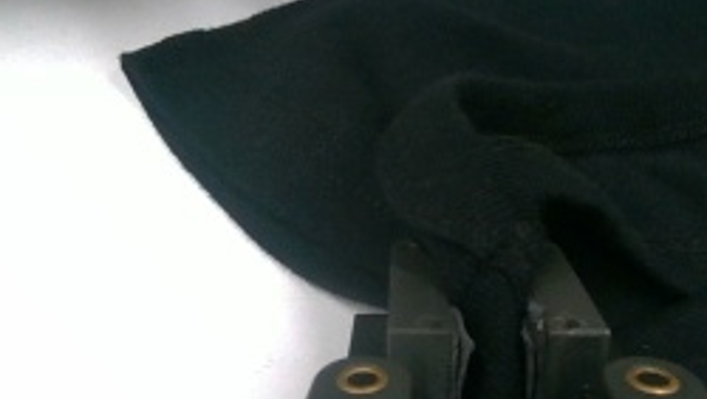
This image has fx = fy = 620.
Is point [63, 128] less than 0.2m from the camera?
yes
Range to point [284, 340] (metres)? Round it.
0.10m
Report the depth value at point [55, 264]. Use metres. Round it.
0.12m
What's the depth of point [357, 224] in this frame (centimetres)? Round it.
10cm
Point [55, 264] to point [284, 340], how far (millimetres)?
51mm
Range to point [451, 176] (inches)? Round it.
4in
